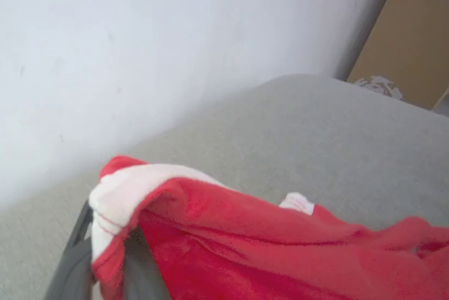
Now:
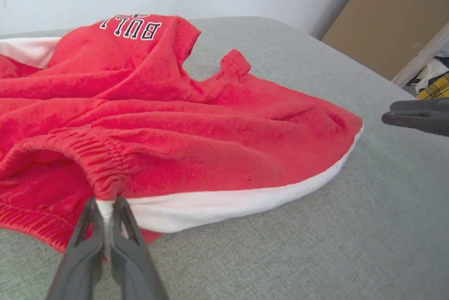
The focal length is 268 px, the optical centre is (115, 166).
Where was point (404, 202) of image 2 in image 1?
out of view
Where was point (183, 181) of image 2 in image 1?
out of view
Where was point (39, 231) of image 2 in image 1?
out of view
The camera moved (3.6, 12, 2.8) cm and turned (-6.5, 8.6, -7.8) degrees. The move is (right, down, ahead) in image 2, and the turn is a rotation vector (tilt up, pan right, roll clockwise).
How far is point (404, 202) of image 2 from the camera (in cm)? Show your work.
Same point in image 1: out of view, so can't triangulate
Estimated depth ≈ 20.3 cm
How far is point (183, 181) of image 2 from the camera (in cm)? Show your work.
Same point in image 1: out of view, so can't triangulate
Estimated depth ≈ 14.6 cm
